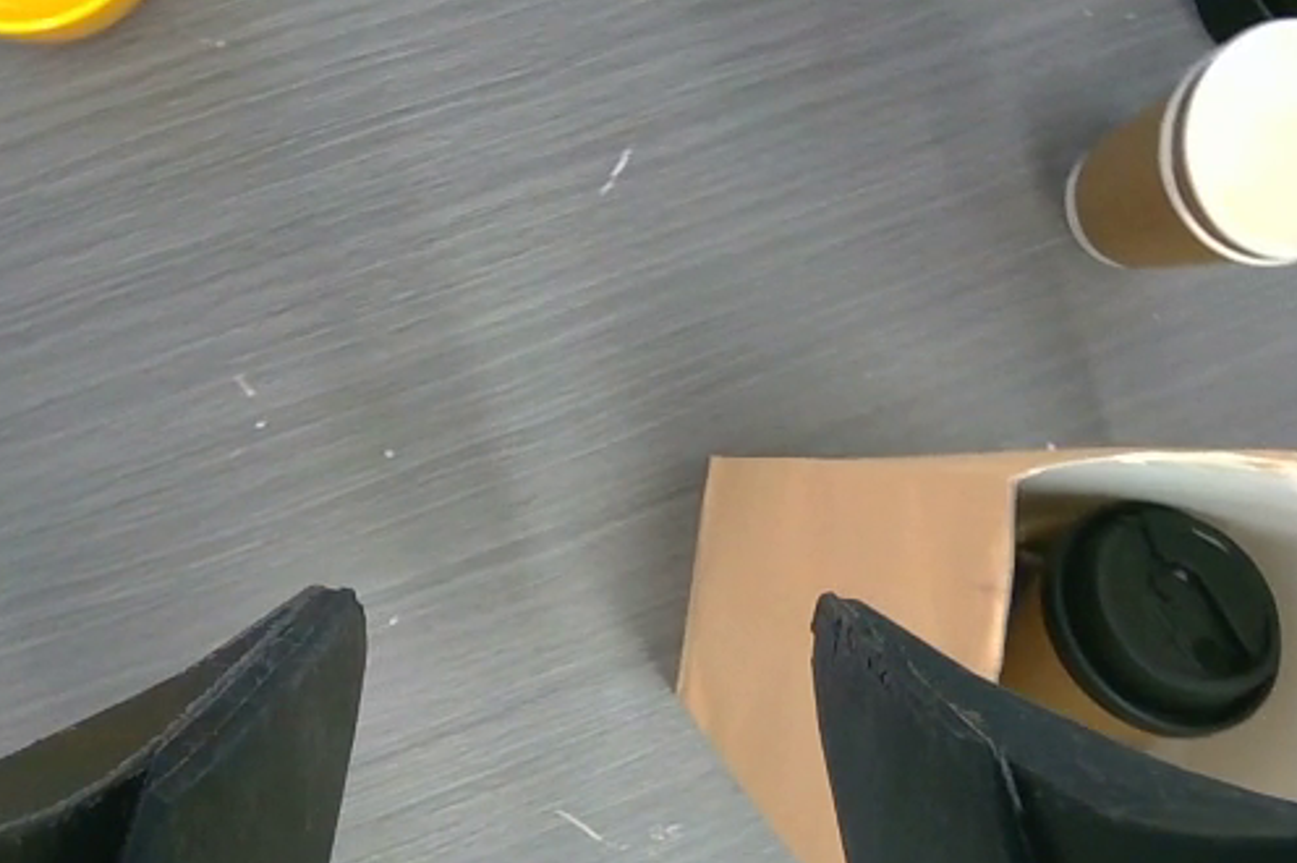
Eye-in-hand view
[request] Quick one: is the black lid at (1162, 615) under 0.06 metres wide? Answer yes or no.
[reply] No.
